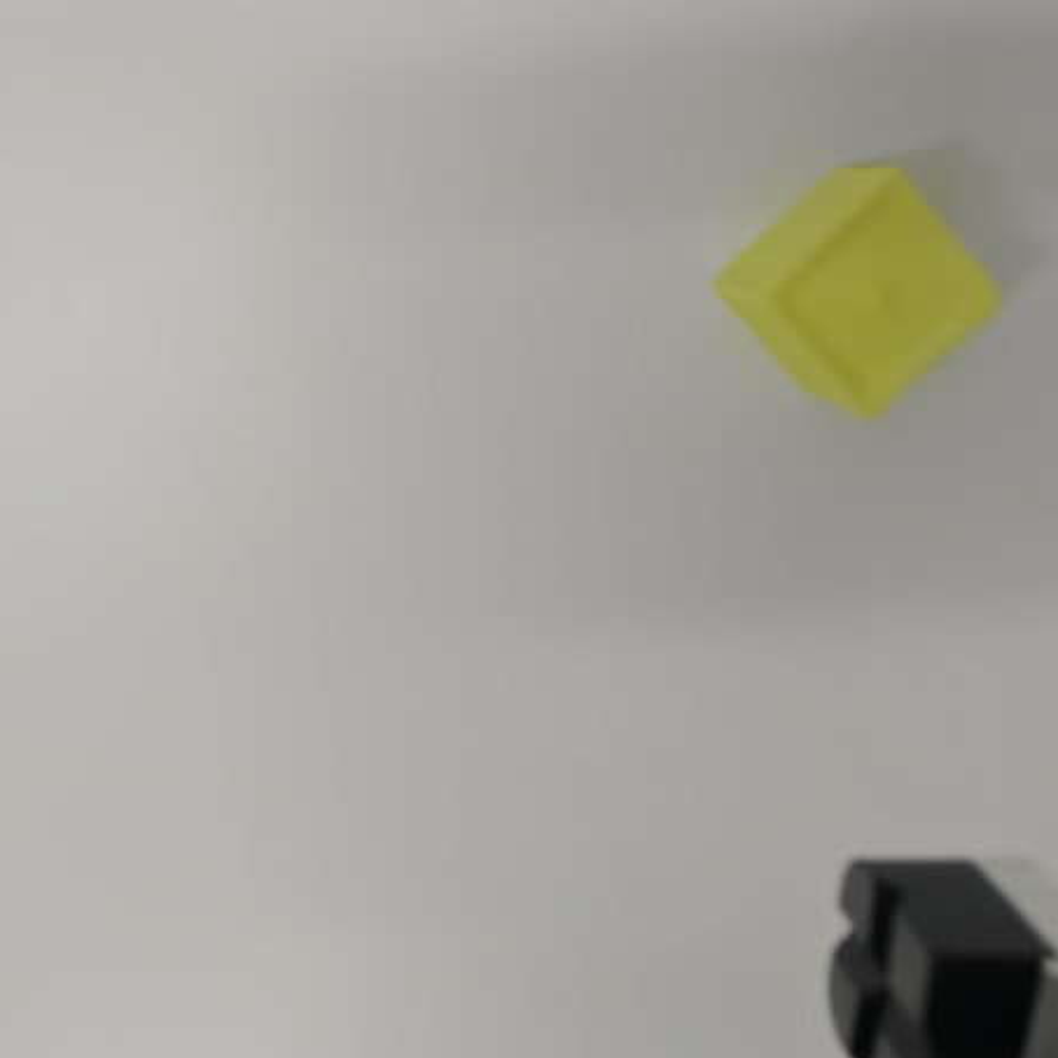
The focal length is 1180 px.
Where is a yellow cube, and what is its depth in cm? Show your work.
Position in the image: (862, 290)
Endpoints: (792, 210), (928, 367)
Apparent size = sqrt((928 - 792)**2 + (367 - 210)**2) = 208 px
Physical size ~ 6.7 cm
Depth = focal length * physical size / apparent size = 1180 * 6.7 / 208 = 38.0 cm
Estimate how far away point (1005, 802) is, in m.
0.47
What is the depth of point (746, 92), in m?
0.39
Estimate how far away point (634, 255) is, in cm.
40.9
